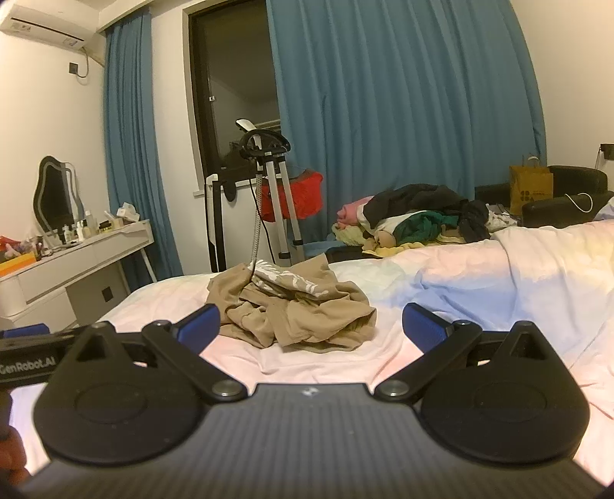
Seen from the camera, point (176, 99) lies at a depth of 5.4 ft.
Seen from the camera, point (137, 170) lies at a depth of 5.4 ft.
Seen from the camera, point (524, 202) lies at a depth of 4.1 ft.
Seen from the camera, point (248, 241) lies at a depth of 5.9 ft.
Seen from the camera, point (239, 151) lies at a depth of 3.3 ft.
Seen from the camera, point (482, 71) lies at a depth of 4.3 ft.
Point (308, 292) sits 1.4 ft from the camera.
From point (524, 202) to point (308, 292) it is 4.8 ft.
